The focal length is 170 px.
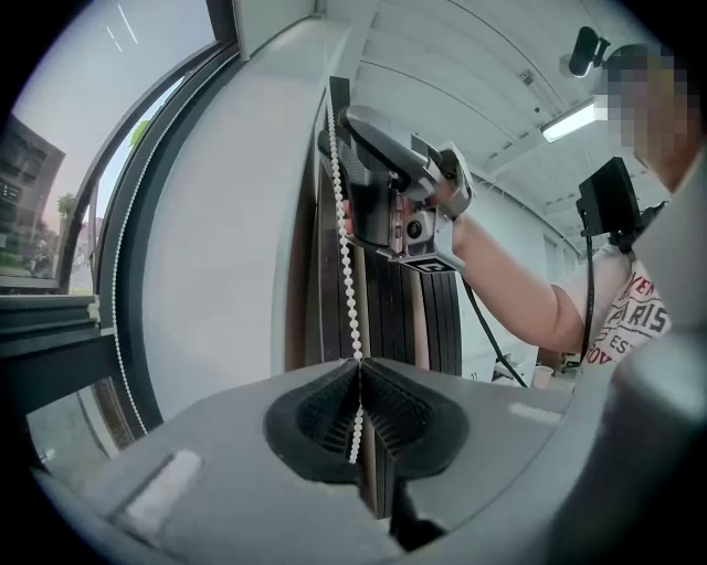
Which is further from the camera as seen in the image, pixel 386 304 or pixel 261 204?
pixel 386 304

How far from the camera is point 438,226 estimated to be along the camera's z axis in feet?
0.463

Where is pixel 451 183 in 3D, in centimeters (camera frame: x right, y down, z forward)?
(10.4, -10.5, 15.1)

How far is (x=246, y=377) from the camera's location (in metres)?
0.208

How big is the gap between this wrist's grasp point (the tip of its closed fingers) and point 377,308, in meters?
0.311

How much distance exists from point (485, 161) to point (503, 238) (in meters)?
1.089

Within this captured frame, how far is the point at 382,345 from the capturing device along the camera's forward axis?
1.360 feet

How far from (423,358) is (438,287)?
21.2cm

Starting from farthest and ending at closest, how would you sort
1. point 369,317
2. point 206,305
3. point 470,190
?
point 369,317
point 206,305
point 470,190

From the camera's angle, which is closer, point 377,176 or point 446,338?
point 377,176

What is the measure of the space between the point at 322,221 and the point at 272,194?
9.4 centimetres

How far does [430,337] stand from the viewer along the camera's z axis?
44.4cm

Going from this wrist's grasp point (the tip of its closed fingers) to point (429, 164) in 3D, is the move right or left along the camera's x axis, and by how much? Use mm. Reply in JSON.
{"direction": "right", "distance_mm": 60}

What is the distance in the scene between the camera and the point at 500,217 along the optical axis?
187.7 centimetres

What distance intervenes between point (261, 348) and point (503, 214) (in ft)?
10.083

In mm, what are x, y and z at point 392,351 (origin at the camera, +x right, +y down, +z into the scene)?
(100, 191, 419)

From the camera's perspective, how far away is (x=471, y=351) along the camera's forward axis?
104.4 cm

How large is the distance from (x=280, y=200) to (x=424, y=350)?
50.7 centimetres

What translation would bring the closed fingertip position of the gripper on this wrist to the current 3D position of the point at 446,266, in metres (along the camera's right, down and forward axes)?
(0.088, -0.068, 0.052)

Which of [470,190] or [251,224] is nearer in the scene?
[470,190]

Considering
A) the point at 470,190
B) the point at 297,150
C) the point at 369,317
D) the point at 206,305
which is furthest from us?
the point at 369,317

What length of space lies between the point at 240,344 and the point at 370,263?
0.329 m

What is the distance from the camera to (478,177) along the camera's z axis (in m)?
1.751

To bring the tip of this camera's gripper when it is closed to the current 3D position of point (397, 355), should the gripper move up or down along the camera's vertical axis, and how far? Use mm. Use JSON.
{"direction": "down", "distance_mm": 152}

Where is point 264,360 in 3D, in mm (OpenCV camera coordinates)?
(-136, 121, 218)

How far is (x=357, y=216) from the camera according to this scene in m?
0.150

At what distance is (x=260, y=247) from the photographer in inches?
8.92
